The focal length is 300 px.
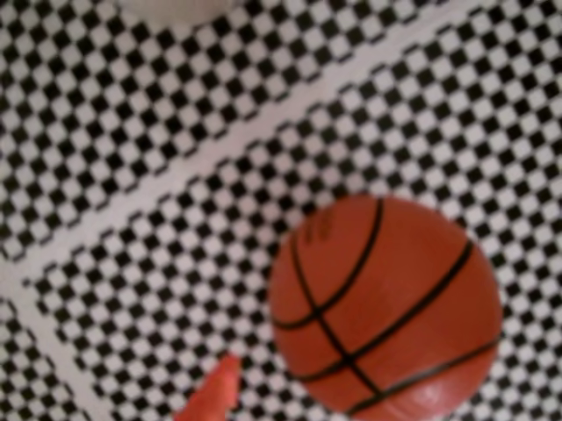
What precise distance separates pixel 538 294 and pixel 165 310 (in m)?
0.141

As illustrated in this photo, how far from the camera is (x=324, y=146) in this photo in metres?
0.109

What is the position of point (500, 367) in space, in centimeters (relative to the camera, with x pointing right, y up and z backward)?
(8.5, -5.9, -11.7)

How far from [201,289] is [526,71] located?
0.467 ft

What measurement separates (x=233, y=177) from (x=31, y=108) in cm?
7.6

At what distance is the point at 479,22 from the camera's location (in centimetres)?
10.6

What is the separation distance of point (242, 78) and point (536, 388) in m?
0.163

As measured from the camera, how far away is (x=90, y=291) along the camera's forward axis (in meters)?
0.115

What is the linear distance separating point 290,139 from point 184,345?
0.087 metres

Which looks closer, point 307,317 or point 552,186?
point 307,317

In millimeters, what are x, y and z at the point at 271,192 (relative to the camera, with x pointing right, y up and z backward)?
(-3, 8, -111)

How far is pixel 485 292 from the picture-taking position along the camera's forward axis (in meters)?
0.063

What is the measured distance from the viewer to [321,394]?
0.067 metres

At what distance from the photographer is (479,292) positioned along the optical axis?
6.1 cm

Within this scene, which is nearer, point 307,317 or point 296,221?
point 307,317

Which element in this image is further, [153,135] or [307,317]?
[153,135]

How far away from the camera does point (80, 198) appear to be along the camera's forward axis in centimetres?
11.2

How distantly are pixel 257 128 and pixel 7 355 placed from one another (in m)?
0.131

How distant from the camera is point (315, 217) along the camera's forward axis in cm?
7.9

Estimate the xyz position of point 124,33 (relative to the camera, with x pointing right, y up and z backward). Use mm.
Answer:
(-54, 63, -106)

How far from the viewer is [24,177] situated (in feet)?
0.364
